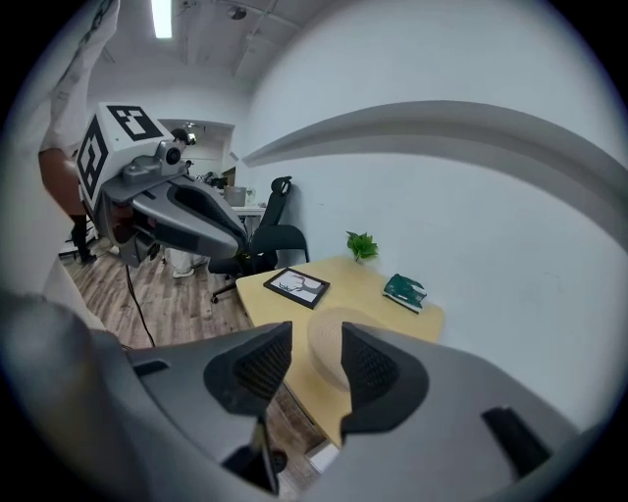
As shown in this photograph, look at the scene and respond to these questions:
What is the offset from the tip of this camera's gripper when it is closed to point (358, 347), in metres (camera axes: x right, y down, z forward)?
(0.033, 0.006, -0.028)

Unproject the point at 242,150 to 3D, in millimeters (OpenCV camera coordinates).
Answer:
(-1352, -1853, 2281)

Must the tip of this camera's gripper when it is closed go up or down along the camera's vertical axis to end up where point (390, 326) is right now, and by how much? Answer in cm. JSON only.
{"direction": "down", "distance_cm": 19.2}

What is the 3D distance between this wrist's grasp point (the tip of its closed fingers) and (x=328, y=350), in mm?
216

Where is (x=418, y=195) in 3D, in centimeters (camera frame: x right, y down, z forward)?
(44.1, -23.7, 54.5)

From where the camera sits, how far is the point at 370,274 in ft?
2.386

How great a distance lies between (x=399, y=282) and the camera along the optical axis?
537mm

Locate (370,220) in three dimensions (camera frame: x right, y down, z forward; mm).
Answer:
(288, -161, 751)

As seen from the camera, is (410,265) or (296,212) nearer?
(410,265)

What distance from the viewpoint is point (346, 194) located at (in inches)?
33.51

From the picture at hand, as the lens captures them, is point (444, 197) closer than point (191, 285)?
Yes

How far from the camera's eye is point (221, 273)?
3.547ft

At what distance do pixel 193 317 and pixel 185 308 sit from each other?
0.156 meters

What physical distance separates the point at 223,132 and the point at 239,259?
17.047ft

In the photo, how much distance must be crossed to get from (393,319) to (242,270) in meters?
1.051

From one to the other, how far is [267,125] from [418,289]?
6.727 ft

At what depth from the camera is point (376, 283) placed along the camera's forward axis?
64.8 cm

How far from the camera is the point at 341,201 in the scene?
0.889 meters

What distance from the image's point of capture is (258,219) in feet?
6.103

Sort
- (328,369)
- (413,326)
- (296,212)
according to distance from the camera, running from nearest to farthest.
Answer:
(328,369), (413,326), (296,212)

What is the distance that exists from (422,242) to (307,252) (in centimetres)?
85.2

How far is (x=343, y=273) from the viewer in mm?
704

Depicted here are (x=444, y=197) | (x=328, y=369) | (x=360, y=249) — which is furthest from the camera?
(x=360, y=249)

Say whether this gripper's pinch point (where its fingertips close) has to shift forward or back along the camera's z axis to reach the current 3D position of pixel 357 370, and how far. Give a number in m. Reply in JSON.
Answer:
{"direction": "back", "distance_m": 0.030}

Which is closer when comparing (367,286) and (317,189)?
(367,286)

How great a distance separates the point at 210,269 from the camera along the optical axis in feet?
3.404

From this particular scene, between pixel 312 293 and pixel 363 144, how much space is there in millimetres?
821
